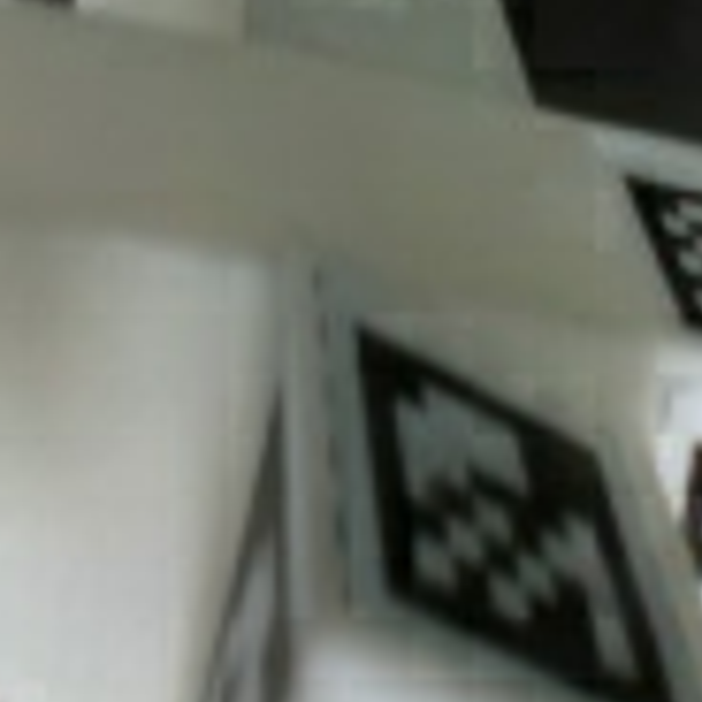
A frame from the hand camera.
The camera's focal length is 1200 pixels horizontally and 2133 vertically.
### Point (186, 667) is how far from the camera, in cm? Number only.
9.6

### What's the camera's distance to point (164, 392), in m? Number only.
0.091

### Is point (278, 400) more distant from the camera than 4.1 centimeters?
yes

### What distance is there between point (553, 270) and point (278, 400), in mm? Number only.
26

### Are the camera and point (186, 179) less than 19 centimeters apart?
yes

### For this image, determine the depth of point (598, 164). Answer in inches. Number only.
4.4

